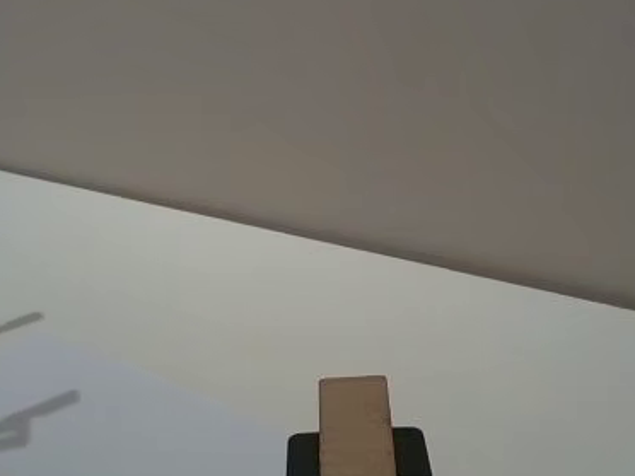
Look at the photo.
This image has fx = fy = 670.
- Euclidean the surface at (623, 128)–the stamp at (354, 425): 27.1 centimeters
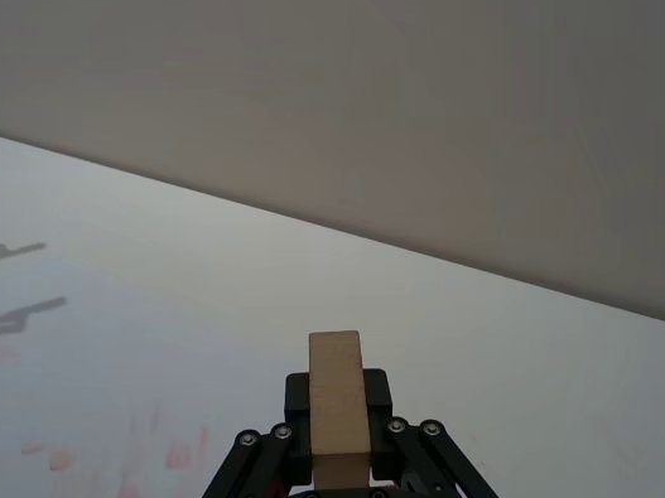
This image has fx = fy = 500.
- Euclidean the surface at (54, 57)–the stamp at (337, 388): 53.8 centimeters
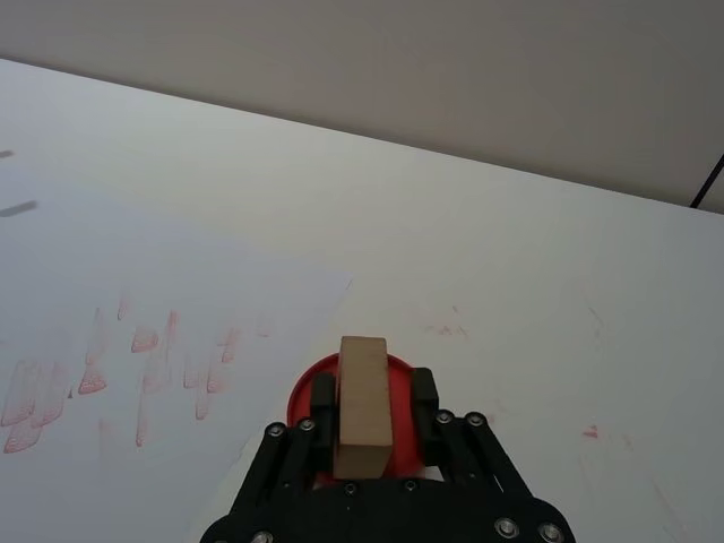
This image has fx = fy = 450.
- Euclidean the surface at (520, 434)–the surface at (300, 226): 18.3 centimeters
